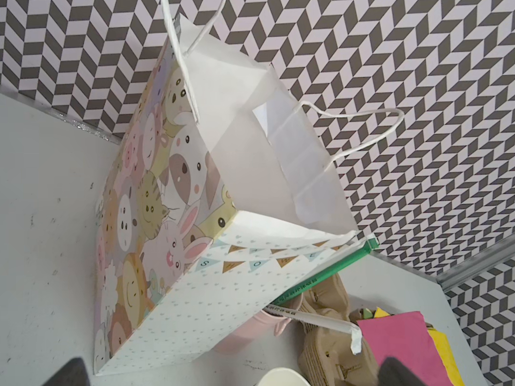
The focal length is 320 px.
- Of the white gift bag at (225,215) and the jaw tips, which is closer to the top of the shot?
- The white gift bag at (225,215) is closer to the top edge than the jaw tips.
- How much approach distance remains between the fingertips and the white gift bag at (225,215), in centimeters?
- Looks like 8.8 cm.
